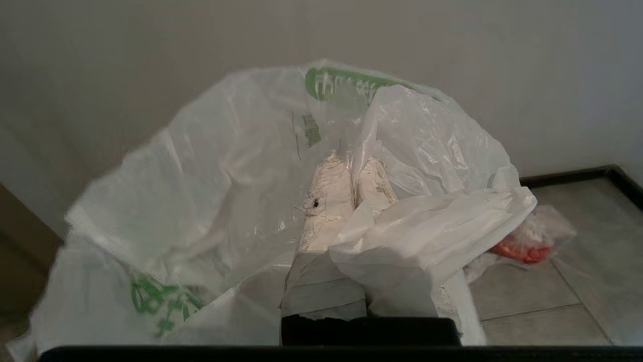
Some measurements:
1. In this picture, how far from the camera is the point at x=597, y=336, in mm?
729 mm
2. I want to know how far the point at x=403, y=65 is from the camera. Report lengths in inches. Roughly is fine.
27 in
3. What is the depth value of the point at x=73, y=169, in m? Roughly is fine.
0.74 m
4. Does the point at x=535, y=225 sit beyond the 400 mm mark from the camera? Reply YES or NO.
YES
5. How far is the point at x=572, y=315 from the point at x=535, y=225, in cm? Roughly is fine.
22 cm
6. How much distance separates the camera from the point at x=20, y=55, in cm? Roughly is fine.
56 cm
